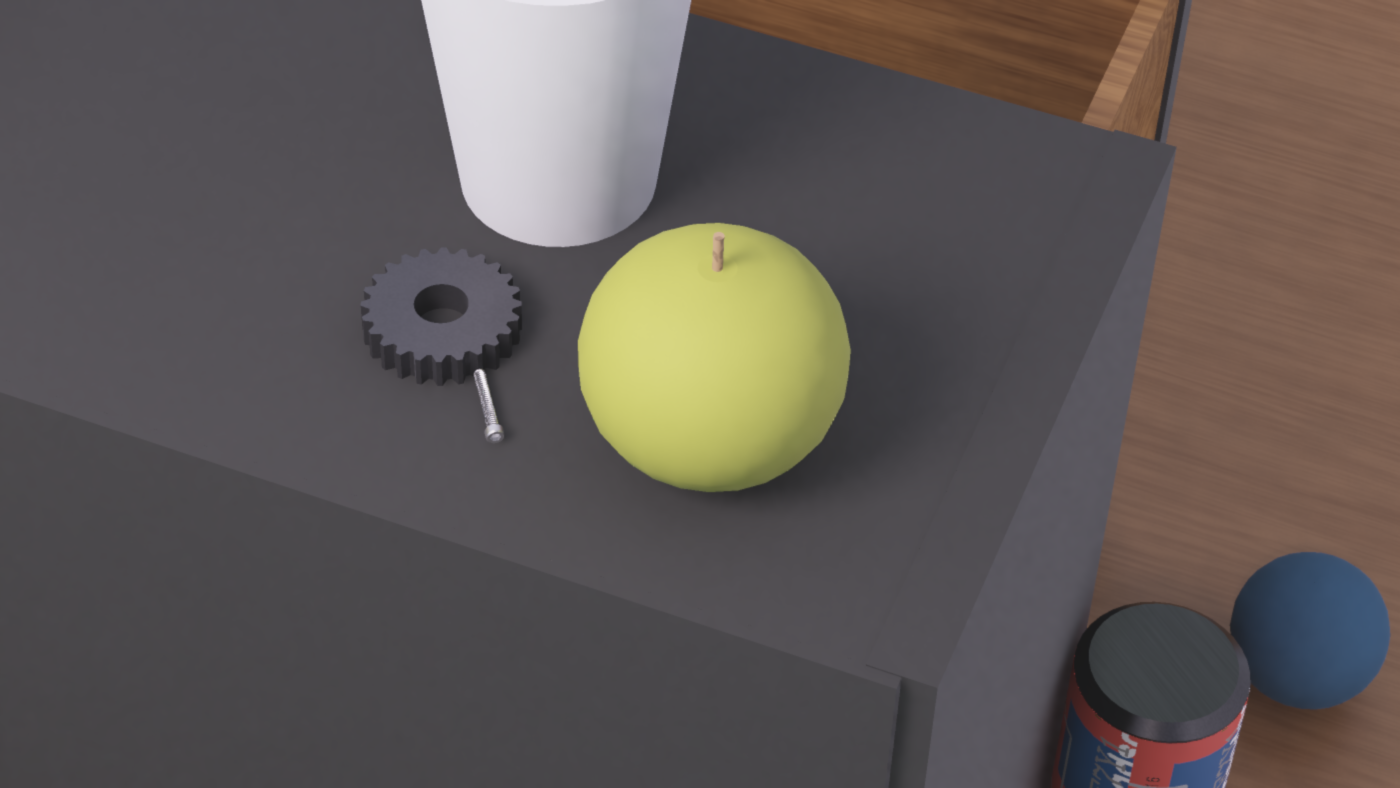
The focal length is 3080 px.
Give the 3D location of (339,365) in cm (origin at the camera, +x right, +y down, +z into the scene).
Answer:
(-8.8, -0.7, 75.4)

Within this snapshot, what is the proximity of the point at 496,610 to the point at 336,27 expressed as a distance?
0.638ft

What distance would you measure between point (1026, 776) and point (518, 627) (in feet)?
0.813

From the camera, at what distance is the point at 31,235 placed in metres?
0.782

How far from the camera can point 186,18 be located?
841 mm

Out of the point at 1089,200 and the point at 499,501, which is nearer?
the point at 499,501

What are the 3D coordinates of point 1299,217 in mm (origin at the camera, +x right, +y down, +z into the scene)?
(243, -72, 1251)

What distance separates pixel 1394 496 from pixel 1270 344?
0.086 m

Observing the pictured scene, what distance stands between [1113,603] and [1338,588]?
9.3 cm

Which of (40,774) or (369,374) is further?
(40,774)

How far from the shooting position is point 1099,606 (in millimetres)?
1110

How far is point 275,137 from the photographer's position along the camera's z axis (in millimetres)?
810

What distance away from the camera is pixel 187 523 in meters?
0.754

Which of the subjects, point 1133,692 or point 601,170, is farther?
point 1133,692

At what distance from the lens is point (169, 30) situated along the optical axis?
0.838 m

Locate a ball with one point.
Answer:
(1311, 630)

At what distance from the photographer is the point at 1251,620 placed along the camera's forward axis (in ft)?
3.462

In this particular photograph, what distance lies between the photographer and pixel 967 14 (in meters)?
0.972
